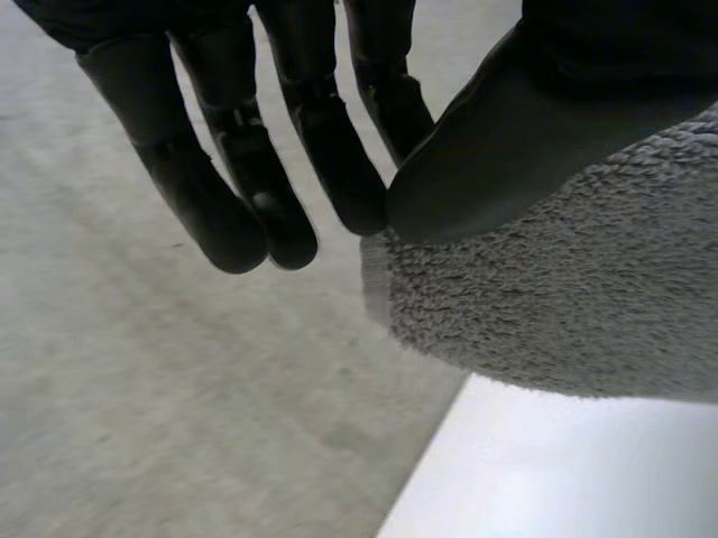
The surface at (249,319) is less than 100 centimetres from camera, true?
Options: Yes | No
Yes
Which is at less depth: the surface at (86,85) or the surface at (460,50)?
Options: the surface at (460,50) | the surface at (86,85)
the surface at (86,85)
Can you tell me which is farther away, the surface at (615,458) or the surface at (457,377)?
Options: the surface at (457,377) | the surface at (615,458)
the surface at (457,377)
Is the surface at (411,492) less than 20 centimetres from the camera?
Options: No | Yes
No
So how far away from us is the surface at (313,222) in this picture?
Options: 18.0 centimetres | 64.9 centimetres | 9.5 centimetres | 34.2 centimetres
64.9 centimetres
Next, the distance between the surface at (86,85) and the surface at (313,222).
Options: 35.8 centimetres | 16.5 centimetres
35.8 centimetres
